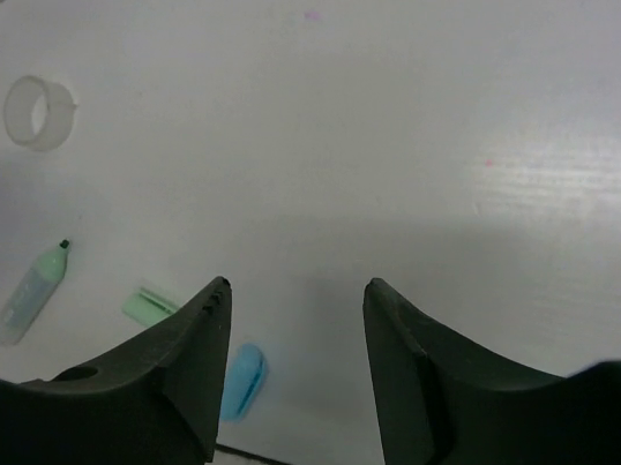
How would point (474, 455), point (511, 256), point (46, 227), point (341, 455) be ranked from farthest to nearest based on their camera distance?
1. point (46, 227)
2. point (341, 455)
3. point (511, 256)
4. point (474, 455)

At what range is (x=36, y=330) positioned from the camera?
1.108 feet

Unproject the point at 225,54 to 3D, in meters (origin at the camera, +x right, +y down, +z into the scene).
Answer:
(-0.052, -0.109, 0.274)

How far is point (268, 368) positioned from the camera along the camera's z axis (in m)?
0.267

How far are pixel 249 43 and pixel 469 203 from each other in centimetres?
15.8

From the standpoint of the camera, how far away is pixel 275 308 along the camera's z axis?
26.5 centimetres

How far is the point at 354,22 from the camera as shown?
9.61 inches

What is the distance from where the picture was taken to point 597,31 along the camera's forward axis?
204mm

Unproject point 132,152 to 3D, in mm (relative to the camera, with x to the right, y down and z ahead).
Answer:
(-120, -54, 301)

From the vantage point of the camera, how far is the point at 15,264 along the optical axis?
0.345 meters

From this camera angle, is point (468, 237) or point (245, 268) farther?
point (245, 268)

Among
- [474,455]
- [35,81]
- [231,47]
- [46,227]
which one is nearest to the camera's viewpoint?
[474,455]

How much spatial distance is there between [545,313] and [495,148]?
82mm

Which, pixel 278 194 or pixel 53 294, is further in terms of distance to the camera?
pixel 53 294

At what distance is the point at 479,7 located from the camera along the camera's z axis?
221 millimetres

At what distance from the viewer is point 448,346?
0.089 m

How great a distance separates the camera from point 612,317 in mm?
205

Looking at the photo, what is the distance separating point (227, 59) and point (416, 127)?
124 millimetres

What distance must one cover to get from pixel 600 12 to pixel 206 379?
0.747 ft

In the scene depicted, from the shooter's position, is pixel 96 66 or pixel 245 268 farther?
pixel 96 66

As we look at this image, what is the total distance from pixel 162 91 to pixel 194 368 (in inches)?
9.50

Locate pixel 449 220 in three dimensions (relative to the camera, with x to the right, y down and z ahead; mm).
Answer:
(70, -6, 229)

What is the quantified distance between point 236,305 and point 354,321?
0.074 metres
